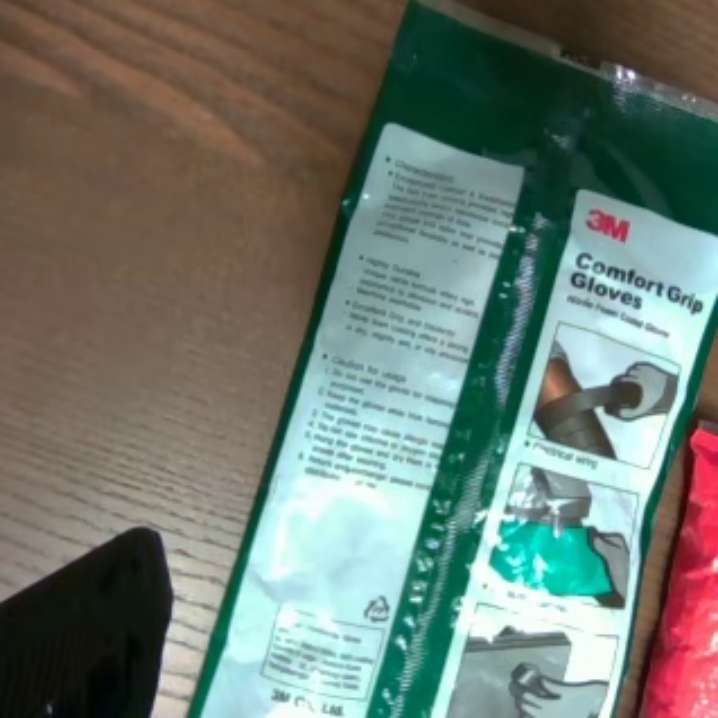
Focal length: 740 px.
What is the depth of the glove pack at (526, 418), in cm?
25.2
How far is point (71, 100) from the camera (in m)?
0.235
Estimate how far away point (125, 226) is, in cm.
23.6
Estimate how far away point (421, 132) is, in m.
0.242
